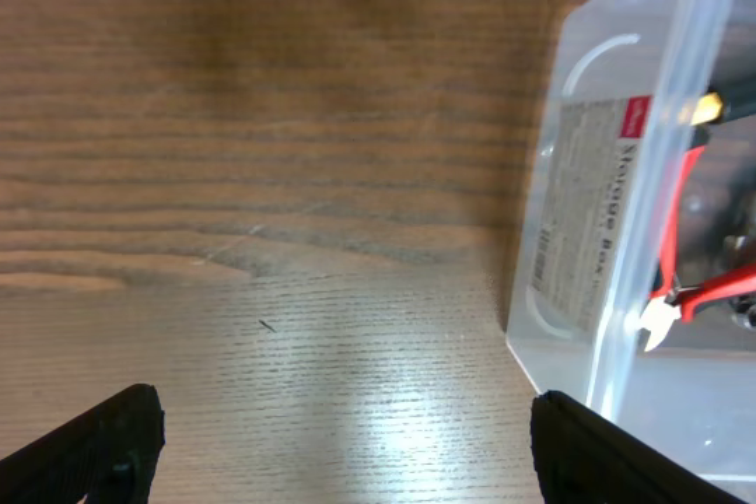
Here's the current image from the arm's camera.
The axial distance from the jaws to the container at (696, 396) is 12 cm.
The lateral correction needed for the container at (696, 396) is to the right.
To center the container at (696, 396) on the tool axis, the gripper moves 20 cm right and 11 cm down.
